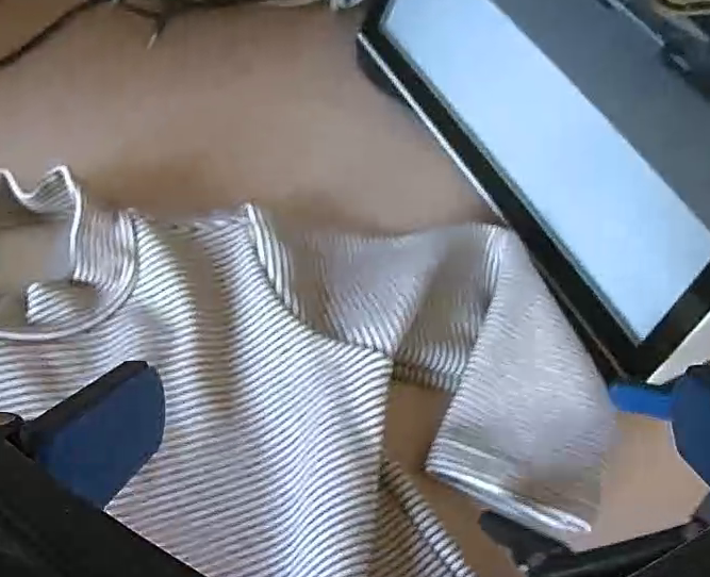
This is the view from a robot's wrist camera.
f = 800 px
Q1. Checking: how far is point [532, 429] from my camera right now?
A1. Its depth is about 39.0 cm.

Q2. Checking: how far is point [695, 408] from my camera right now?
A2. Its depth is about 13.2 cm.

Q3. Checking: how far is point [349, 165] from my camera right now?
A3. Its depth is about 53.0 cm.

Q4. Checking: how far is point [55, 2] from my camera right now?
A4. Its depth is about 50.5 cm.

